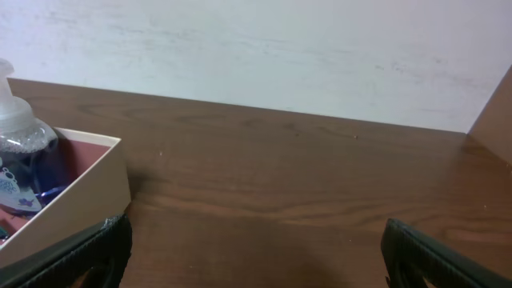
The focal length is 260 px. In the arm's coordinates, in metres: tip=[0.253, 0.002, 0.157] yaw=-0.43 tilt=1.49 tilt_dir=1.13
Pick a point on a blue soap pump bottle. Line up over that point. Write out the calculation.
Blue soap pump bottle: at (34, 174)
Going straight down, the gripper lands: below the image
Error right in the image ≈ -0.203 m
Error up in the image ≈ 0.131 m
Image right, in the arm's axes = (cos(yaw), sin(yaw)) = (cos(-0.43), sin(-0.43)) = (0.909, -0.417)
Image up, in the arm's axes = (-sin(yaw), cos(yaw)) = (0.417, 0.909)
Move = error right × image right + error up × image up = -0.203 × (0.909, -0.417) + 0.131 × (0.417, 0.909) = (-0.130, 0.204) m
Goal = tip + move = (0.253, 0.002) + (-0.130, 0.204) = (0.123, 0.206) m
Distance to move = √((-0.130)² + 0.204²) = 0.242 m
Lined up to begin with (within 0.02 m)? 0.242 ≥ 0.02, so no
